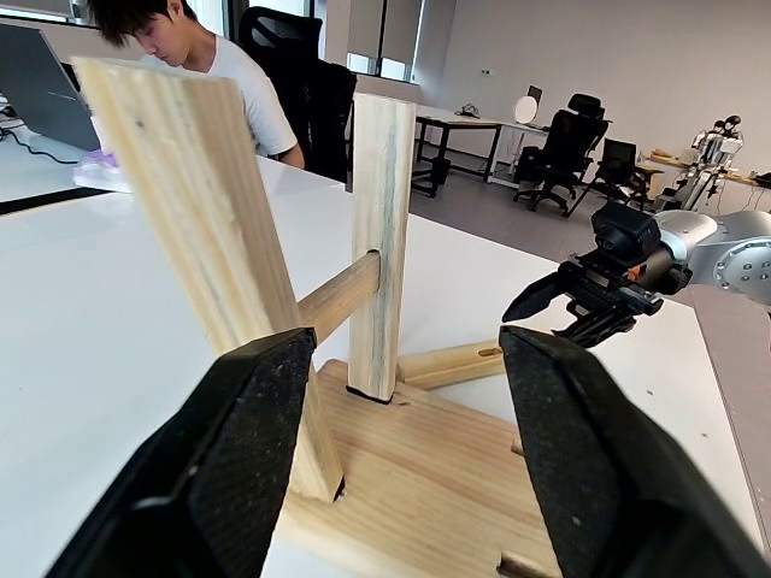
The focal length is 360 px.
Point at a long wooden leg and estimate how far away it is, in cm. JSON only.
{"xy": [383, 121], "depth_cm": 20.3}
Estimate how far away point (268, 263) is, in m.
0.126
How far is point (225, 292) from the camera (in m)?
0.127
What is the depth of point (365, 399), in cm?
30.6
